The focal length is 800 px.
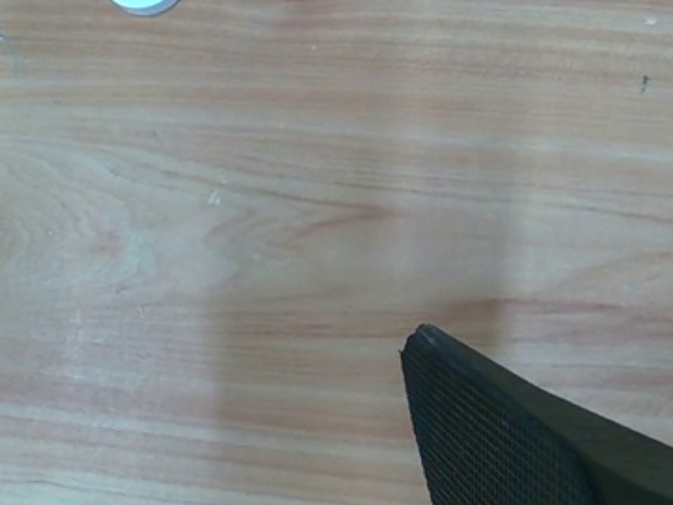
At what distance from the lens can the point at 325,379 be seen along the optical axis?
0.231 m

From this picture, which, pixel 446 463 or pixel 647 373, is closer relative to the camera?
pixel 446 463

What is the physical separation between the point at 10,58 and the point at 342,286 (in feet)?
0.408

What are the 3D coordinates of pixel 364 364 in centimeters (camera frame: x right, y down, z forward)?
(0.7, 3.1, 23.0)

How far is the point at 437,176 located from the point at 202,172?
0.219ft

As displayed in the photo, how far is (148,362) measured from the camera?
0.765 feet

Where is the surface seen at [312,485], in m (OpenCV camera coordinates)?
(-0.008, 0.066, 0.230)

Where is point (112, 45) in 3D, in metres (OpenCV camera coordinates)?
(-0.068, -0.063, 0.235)

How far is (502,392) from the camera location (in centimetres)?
11.2

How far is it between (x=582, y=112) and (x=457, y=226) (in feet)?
0.146

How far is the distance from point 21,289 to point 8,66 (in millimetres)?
70

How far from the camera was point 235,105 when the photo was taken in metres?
0.233

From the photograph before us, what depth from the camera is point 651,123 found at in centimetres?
22.8

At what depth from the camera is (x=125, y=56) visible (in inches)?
9.25

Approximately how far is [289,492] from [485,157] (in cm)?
10.9

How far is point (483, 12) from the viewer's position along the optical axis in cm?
23.0

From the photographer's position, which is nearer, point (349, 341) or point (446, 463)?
point (446, 463)

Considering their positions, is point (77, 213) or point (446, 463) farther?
point (77, 213)

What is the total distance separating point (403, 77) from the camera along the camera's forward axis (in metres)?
0.231

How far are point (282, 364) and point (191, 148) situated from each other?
0.069 meters

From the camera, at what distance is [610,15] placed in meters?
0.229
